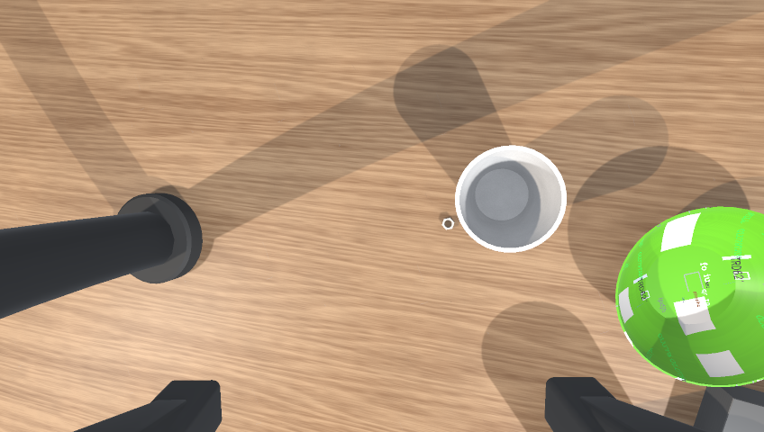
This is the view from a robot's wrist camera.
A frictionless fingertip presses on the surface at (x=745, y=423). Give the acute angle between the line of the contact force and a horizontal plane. about 90°
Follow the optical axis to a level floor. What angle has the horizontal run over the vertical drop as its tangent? about 13°
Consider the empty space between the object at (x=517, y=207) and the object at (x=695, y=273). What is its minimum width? about 2.6 in
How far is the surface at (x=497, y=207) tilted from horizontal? about 0°
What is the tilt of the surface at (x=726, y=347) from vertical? about 45°
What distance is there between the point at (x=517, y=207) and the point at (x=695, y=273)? about 5.6 in
